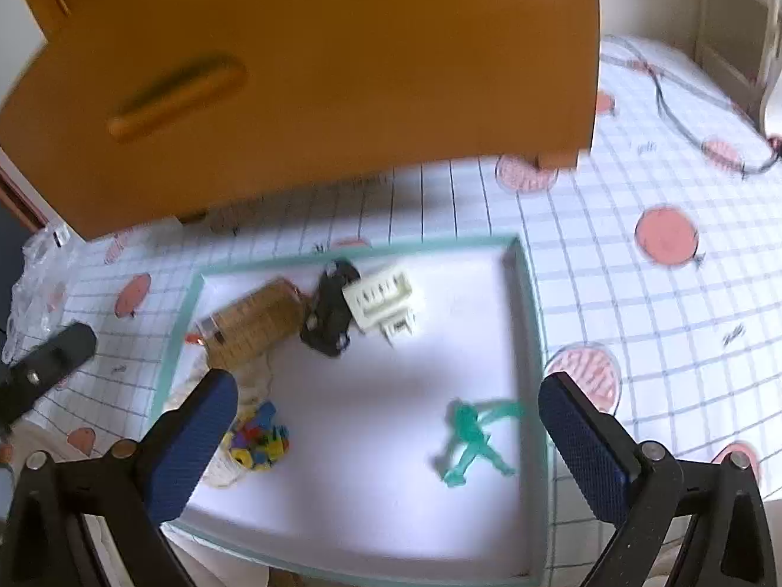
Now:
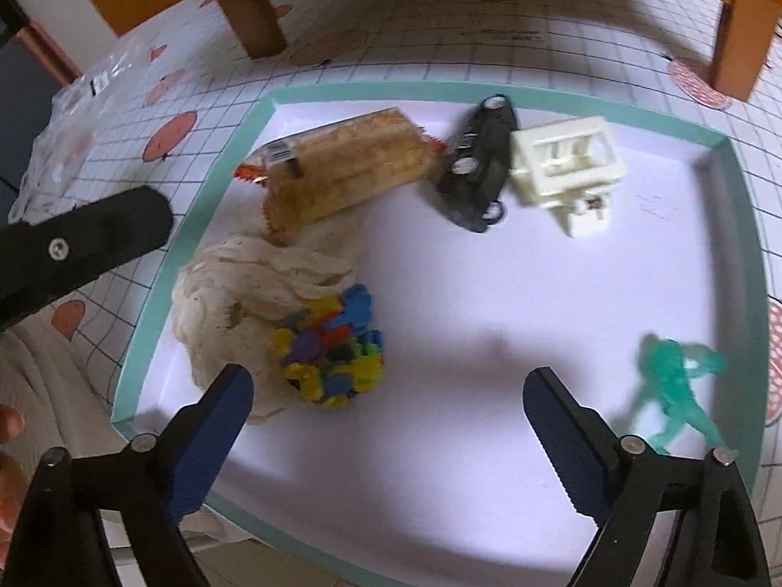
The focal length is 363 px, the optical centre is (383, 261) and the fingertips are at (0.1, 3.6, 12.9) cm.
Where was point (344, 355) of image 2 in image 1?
[263, 441]
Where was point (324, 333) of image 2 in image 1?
[247, 430]
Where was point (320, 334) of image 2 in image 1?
[243, 433]
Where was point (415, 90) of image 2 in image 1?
[291, 261]
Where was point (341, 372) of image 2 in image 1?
[260, 450]
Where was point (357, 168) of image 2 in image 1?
[256, 329]
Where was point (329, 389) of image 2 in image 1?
[256, 459]
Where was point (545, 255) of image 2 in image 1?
[379, 362]
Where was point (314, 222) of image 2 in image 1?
[235, 367]
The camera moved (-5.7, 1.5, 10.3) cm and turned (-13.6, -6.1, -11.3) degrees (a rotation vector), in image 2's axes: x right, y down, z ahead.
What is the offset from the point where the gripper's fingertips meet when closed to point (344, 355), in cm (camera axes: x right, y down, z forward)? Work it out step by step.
Match in image 1: (263, 441)
Lens distortion: too large to triangulate
Depth ≈ 12.5 cm
Right of the camera = (x − centre x) × depth / focal length = (344 − 383) × 12.5 / 363 = -1.3 cm
Down from the camera = (y − centre y) × depth / focal length = (355 − 261) × 12.5 / 363 = 3.2 cm
From the fingertips = (right, down, depth) − fingertips = (-1.3, 3.2, 12.5) − (0.1, 3.6, 12.9) = (-1.4, -0.4, -0.4) cm
Is that point where the fingertips would close? yes
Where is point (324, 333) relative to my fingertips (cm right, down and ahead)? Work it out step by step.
Match in image 1: (247, 430)
Lens distortion: too large to triangulate
Depth ≈ 12.2 cm
Right of the camera = (x − centre x) × depth / focal length = (324 − 383) × 12.2 / 363 = -2.0 cm
Down from the camera = (y − centre y) × depth / focal length = (333 − 261) × 12.2 / 363 = 2.4 cm
From the fingertips = (right, down, depth) − fingertips = (-2.0, 2.4, 12.2) − (0.1, 3.6, 12.9) = (-2.1, -1.2, -0.7) cm
Is that point where the fingertips would close? maybe
